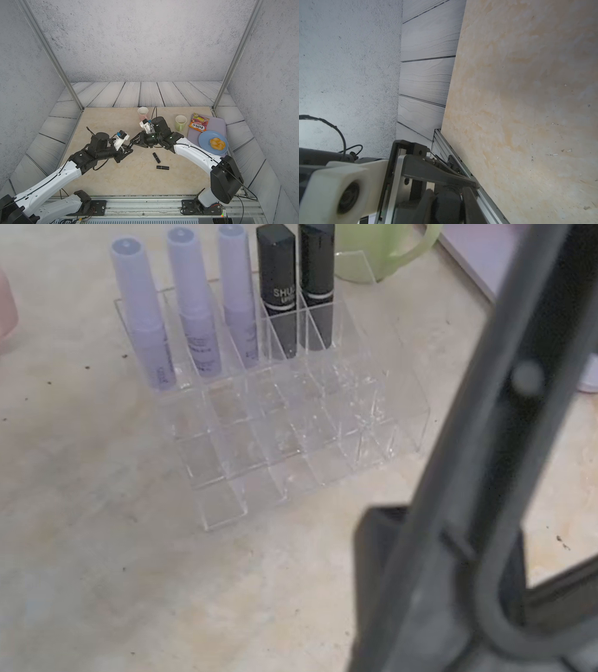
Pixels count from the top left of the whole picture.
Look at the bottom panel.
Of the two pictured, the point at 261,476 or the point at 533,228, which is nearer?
the point at 533,228

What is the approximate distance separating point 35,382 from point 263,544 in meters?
0.169

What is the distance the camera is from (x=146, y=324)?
0.339 m

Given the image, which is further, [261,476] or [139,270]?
[261,476]

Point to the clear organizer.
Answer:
[299,435]

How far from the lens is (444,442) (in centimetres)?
5.9

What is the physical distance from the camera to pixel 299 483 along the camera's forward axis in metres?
0.359

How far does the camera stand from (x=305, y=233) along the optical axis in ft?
1.103

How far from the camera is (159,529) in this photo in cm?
33.9

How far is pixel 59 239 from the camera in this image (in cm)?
47.8

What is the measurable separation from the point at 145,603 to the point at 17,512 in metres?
0.084

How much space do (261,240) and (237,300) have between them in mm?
32

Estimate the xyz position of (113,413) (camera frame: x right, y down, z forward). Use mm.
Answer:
(-104, -15, 387)

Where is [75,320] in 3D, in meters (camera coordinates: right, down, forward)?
(-0.135, -0.071, 0.432)

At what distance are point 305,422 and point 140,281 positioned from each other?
11.9 cm

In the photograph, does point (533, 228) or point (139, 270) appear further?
point (139, 270)

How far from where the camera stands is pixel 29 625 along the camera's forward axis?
12.09 inches

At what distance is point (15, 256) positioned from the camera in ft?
1.524
